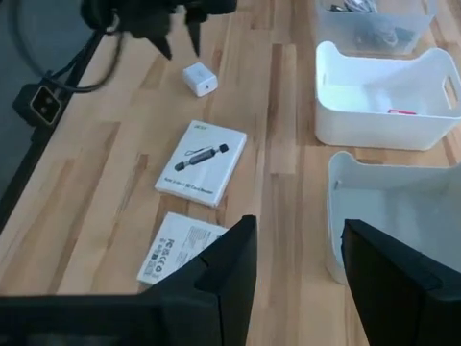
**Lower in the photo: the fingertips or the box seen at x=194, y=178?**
The fingertips.

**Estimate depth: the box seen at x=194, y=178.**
40.2 centimetres.

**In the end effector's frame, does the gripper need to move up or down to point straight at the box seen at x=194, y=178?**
Down.

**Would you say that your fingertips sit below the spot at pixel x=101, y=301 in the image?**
No.

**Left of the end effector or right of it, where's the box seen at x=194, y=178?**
Left.

